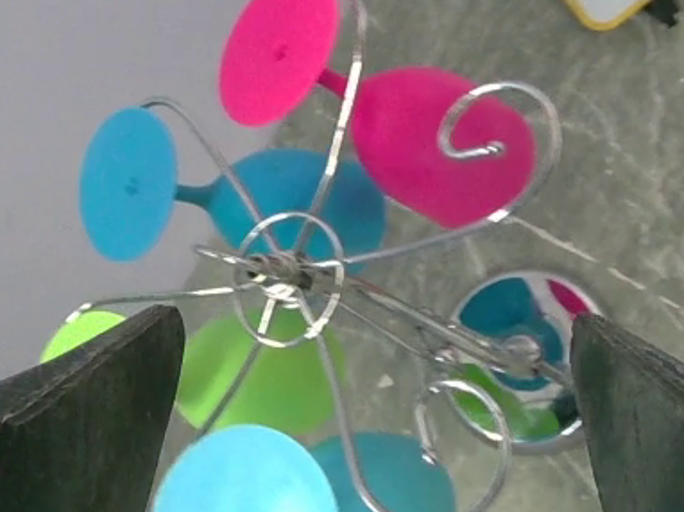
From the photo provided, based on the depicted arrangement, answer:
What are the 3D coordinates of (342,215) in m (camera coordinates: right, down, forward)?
(0.001, -0.024, 0.419)

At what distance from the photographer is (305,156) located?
0.421 metres

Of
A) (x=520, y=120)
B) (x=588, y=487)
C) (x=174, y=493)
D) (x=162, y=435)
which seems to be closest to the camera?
(x=162, y=435)

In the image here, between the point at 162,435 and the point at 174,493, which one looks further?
the point at 174,493

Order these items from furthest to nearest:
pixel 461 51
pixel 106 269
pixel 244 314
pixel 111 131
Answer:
1. pixel 106 269
2. pixel 461 51
3. pixel 111 131
4. pixel 244 314

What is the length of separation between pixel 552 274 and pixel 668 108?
16.2 cm

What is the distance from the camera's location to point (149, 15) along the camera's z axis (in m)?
0.601

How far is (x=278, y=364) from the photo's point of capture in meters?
0.404

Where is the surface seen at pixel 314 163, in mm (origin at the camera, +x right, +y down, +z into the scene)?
(-16, -55, 418)

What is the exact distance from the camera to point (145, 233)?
333 mm

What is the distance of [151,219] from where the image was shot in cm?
33.2

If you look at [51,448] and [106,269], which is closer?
[51,448]

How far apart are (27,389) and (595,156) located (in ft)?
1.756

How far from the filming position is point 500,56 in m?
0.634

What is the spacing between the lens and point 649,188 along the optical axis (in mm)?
534

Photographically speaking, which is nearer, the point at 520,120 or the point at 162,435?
the point at 162,435

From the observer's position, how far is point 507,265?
583 mm

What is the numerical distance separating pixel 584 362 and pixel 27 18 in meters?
0.531

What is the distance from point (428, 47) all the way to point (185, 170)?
10.66 inches

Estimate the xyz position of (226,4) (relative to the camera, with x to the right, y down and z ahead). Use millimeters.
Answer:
(-106, -232, 647)

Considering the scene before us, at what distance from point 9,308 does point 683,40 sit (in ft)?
2.049

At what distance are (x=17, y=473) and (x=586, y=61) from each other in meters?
0.591

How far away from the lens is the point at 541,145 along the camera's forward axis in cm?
59.0
